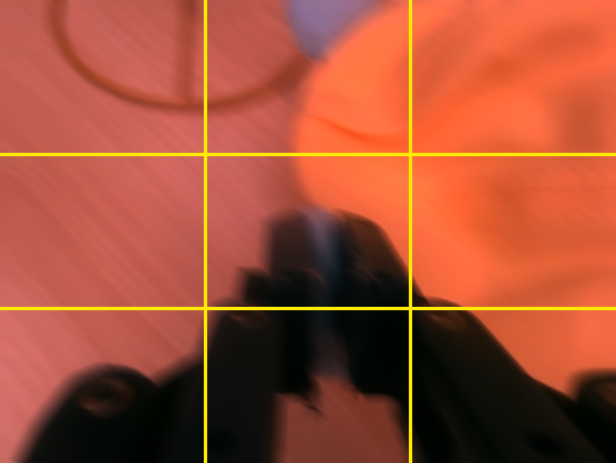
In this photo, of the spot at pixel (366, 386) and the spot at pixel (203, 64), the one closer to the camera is the spot at pixel (366, 386).
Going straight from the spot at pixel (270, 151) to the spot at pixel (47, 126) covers 4.5 inches.
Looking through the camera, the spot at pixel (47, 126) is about 8.0 inches away.
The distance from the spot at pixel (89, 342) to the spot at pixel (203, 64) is 6.5 inches.
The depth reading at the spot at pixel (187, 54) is 9.5 inches.
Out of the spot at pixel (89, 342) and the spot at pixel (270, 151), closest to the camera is the spot at pixel (89, 342).
